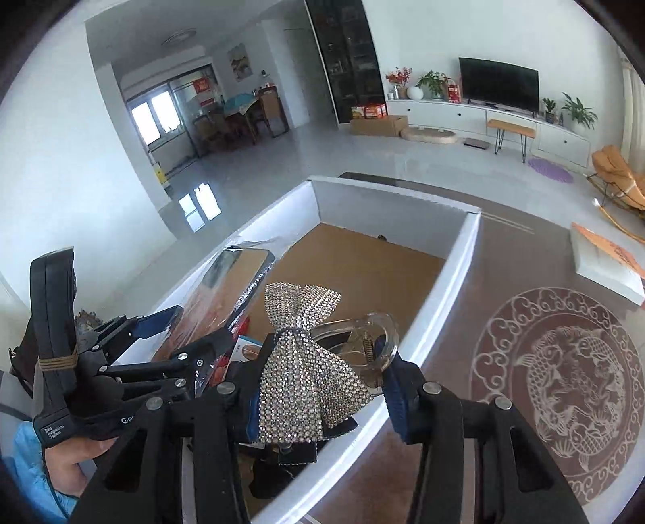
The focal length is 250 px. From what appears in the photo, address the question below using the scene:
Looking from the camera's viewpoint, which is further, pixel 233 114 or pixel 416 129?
pixel 233 114

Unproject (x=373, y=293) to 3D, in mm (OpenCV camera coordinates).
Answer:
(67, 24, 344)

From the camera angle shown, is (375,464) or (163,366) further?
(375,464)

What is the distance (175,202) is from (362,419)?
342.0 cm

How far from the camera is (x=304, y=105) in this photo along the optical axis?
3.752 m

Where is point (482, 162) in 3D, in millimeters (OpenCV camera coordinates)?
(1357, -992, 1680)

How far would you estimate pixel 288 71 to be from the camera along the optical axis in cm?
319.6

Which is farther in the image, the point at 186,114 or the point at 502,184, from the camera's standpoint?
the point at 186,114

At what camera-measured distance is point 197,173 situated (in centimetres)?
344.6

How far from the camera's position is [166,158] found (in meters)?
3.824

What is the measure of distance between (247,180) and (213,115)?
8.948 ft

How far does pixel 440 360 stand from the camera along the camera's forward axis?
0.257 metres

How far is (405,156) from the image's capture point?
2.007m

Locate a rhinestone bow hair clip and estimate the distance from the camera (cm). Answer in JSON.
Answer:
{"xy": [306, 362], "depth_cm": 10.2}

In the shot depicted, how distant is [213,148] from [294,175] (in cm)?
319.7

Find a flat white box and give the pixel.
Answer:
(605, 262)

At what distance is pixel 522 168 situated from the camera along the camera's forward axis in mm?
1522

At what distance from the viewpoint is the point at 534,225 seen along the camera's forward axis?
36.2cm

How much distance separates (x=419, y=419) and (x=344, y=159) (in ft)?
8.233
